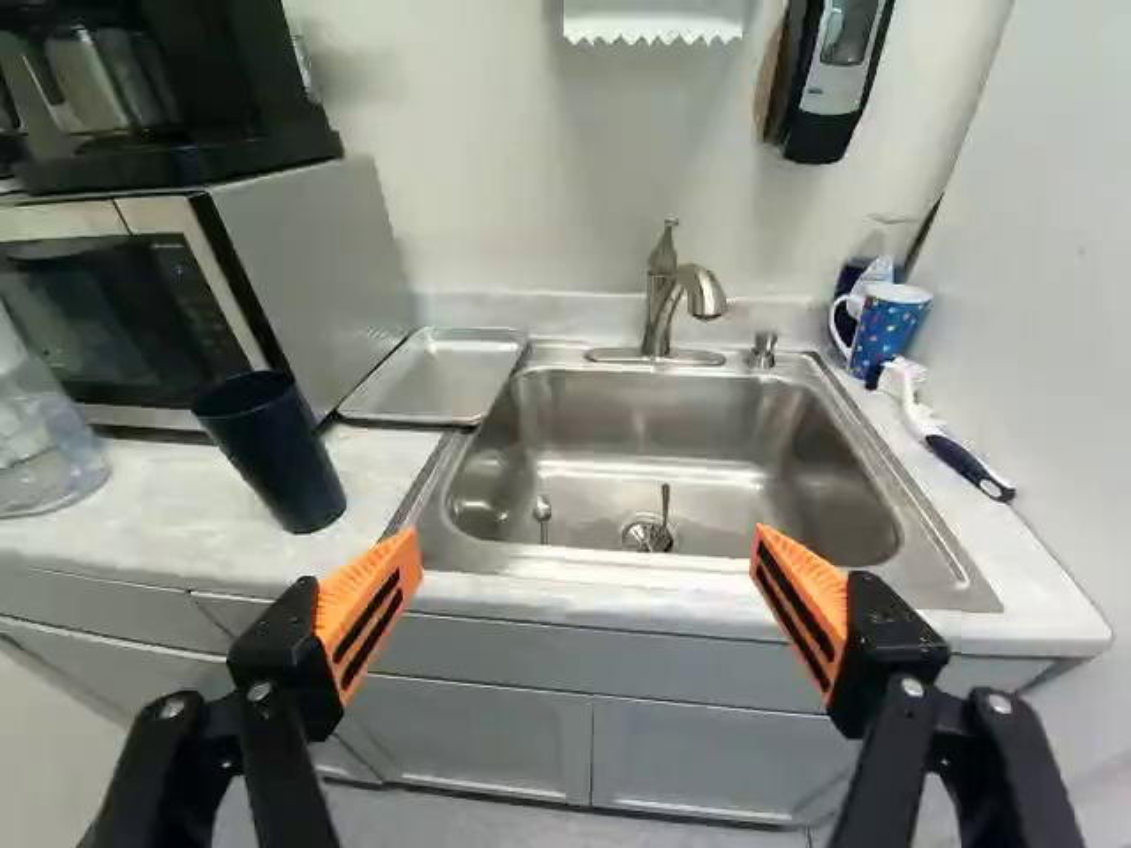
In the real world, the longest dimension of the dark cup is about 181mm.
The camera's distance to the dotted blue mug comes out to 652mm.
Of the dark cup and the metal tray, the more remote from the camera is the metal tray.
